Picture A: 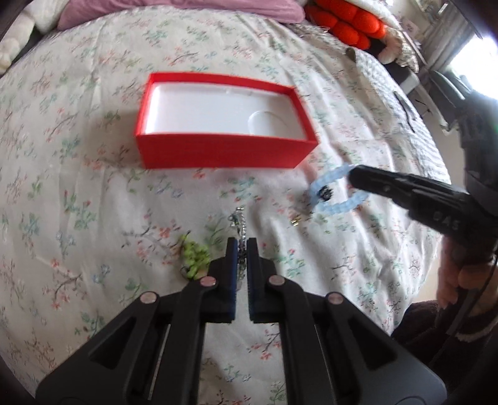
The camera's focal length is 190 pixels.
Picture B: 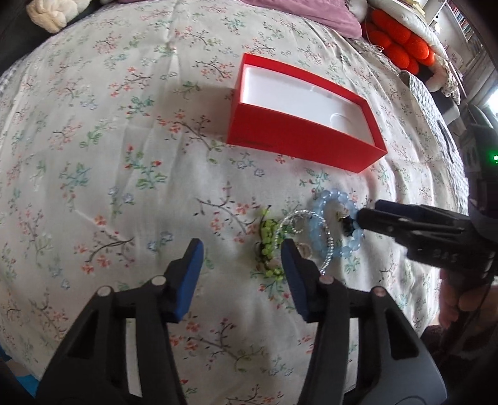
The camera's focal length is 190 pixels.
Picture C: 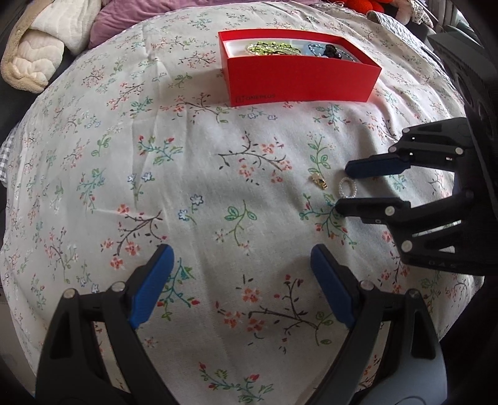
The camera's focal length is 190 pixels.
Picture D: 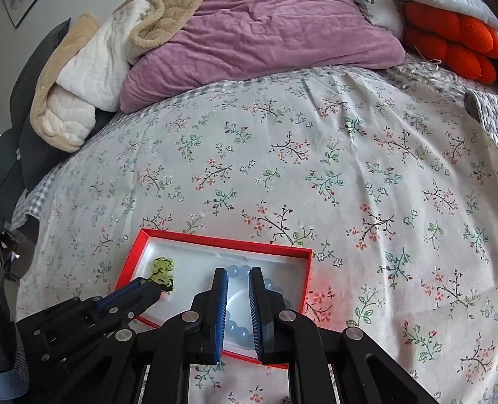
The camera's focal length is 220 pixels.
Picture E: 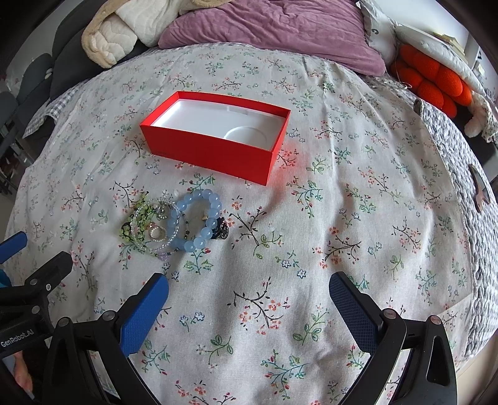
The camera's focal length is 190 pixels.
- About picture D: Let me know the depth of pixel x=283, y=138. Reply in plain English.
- Close to 301 mm.
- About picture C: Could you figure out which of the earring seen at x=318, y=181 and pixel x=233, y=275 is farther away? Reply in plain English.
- It would be the earring seen at x=318, y=181.
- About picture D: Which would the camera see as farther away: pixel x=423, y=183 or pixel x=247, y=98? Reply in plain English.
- pixel x=247, y=98
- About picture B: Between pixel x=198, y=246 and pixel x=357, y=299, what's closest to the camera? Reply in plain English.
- Pixel x=357, y=299 is nearer the lens.
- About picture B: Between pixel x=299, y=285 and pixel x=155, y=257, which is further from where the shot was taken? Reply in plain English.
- My answer is pixel x=155, y=257.
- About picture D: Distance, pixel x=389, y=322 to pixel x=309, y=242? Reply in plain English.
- About 117 mm apart.
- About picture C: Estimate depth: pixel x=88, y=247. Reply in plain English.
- About 119 mm.
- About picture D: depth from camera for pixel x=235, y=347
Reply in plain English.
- I'd say 137 mm.
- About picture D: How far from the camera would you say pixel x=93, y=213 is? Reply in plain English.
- Depth: 340 mm.
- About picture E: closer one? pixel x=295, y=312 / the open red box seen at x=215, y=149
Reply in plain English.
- Pretty sure it's pixel x=295, y=312.
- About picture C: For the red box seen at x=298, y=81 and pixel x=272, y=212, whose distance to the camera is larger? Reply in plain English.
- The red box seen at x=298, y=81.
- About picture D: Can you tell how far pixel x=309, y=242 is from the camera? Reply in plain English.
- It's 217 mm away.
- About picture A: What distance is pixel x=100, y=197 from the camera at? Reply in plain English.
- It's 150 mm away.
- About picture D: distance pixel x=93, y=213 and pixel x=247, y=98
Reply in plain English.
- Estimated: 358 mm.
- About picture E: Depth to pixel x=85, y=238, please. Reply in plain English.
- It's 181 mm away.
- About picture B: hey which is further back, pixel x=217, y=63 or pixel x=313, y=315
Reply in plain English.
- Pixel x=217, y=63 is more distant.
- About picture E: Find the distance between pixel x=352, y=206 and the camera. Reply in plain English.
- About 213 mm from the camera.
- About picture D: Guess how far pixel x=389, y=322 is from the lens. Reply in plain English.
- 147 mm or so.
